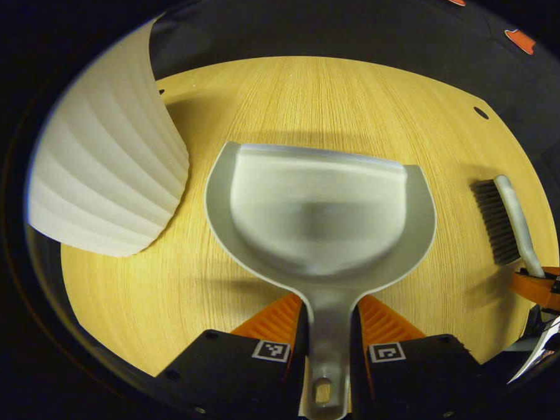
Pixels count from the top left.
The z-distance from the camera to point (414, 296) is 164 millimeters.
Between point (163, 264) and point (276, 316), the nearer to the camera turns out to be point (276, 316).
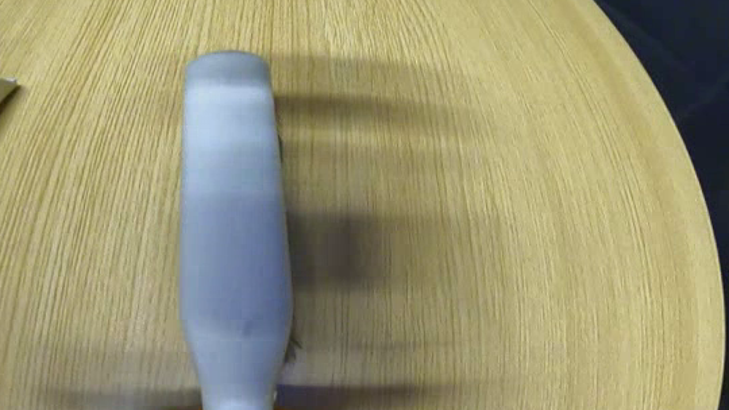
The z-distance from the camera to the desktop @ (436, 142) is 217 millimeters.
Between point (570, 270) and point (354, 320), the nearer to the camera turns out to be point (354, 320).
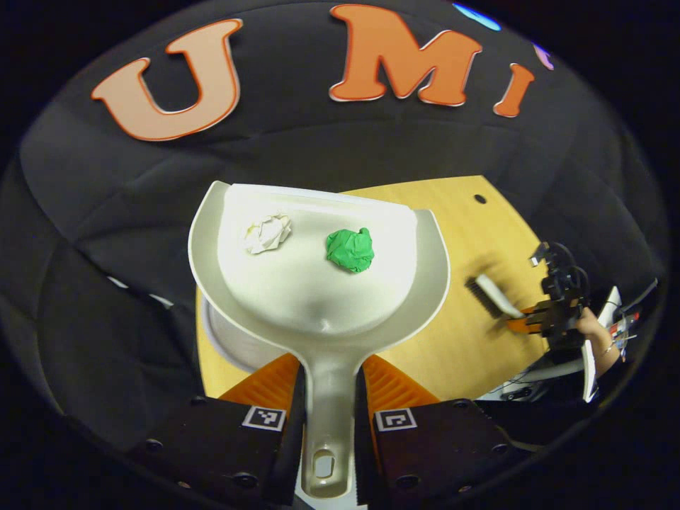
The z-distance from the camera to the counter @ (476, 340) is 398 millimeters.
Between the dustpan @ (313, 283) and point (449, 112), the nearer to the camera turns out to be the dustpan @ (313, 283).
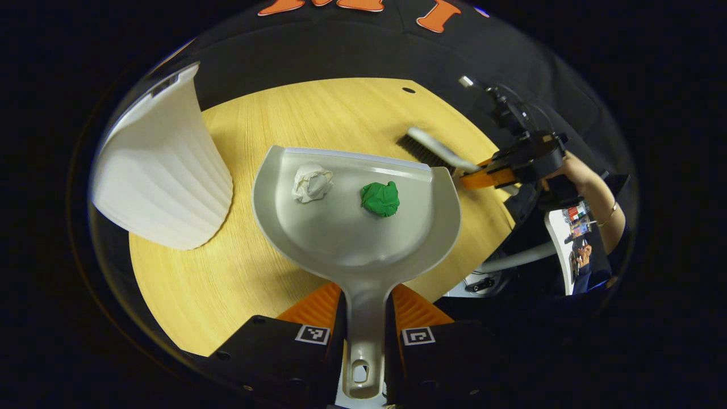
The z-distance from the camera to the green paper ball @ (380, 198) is 171 millimeters.
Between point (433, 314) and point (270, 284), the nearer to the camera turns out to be point (433, 314).
